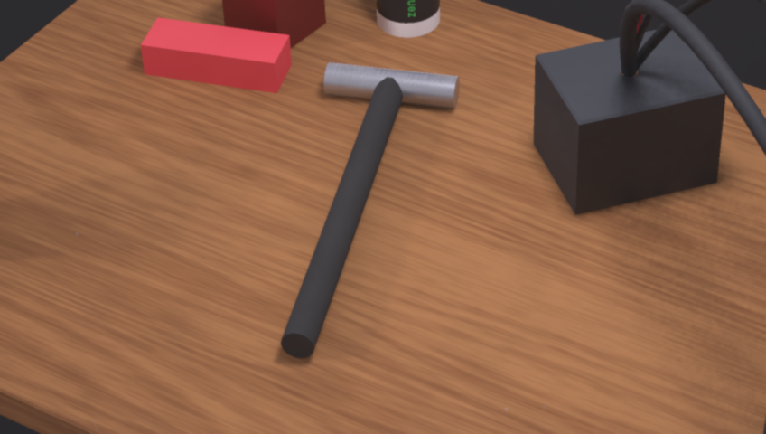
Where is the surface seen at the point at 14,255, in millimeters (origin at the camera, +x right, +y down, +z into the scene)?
(-284, 30, 1515)

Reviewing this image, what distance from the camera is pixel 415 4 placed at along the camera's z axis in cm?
169.5

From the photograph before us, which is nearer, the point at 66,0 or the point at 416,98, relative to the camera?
the point at 416,98

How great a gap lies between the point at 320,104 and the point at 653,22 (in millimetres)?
1317

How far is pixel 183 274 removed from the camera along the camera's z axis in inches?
58.75

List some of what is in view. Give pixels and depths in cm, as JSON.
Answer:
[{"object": "block", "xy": [217, 55], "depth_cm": 165.2}]

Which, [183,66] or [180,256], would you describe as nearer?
[180,256]

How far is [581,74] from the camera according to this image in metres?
1.514

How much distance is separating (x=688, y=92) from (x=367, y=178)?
10.09 inches

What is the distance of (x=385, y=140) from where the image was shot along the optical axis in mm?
1581

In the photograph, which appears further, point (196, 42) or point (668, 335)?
point (196, 42)

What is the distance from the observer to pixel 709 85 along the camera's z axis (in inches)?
58.99

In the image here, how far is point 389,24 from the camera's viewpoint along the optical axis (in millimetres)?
1715

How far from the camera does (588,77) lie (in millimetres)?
1511

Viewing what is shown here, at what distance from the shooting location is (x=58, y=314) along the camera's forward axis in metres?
1.463

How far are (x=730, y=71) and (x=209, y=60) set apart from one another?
1.802 feet

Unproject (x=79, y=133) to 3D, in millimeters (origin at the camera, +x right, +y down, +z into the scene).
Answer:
(-250, -69, 1629)

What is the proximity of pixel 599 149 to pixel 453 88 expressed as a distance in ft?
0.574
